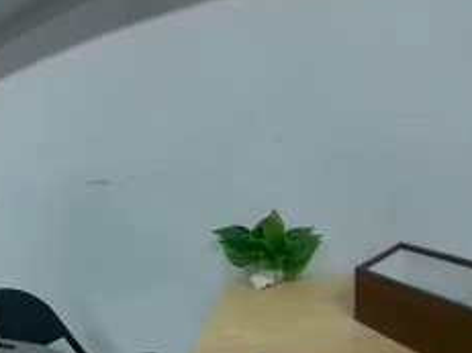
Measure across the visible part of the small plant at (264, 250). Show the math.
Physical span ≈ 18.2 cm
Opposite edges: (231, 261), (315, 234)
Span in the image = sqrt((315 - 231)^2 + (261 - 234)^2) = 88 px
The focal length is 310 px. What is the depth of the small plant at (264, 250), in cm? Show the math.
Distance = focal length * physical span / span in the image = 310 * 18.2 / 88 = 64.1 cm
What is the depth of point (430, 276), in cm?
41.7
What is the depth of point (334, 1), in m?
0.492
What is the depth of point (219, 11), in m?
0.562
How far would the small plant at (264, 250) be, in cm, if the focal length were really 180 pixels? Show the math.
Distance = focal length * physical span / span in the image = 180 * 18.2 / 88 = 37.2 cm
